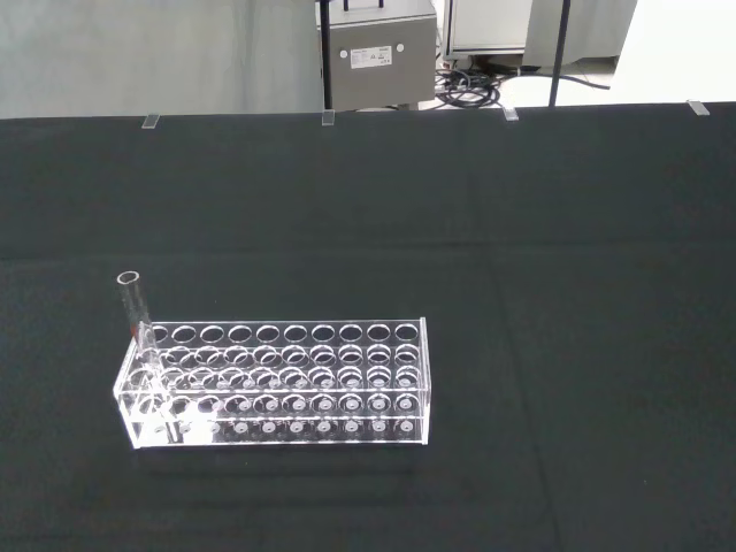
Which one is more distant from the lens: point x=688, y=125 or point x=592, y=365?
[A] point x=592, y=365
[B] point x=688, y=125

B

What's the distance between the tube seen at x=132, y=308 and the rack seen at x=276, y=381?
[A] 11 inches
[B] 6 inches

B

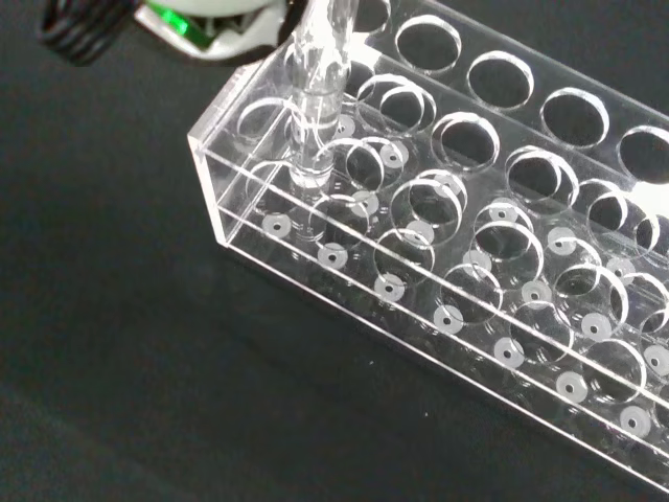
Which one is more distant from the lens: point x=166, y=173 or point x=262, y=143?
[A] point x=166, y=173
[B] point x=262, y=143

A

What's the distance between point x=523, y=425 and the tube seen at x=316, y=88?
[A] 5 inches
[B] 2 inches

A

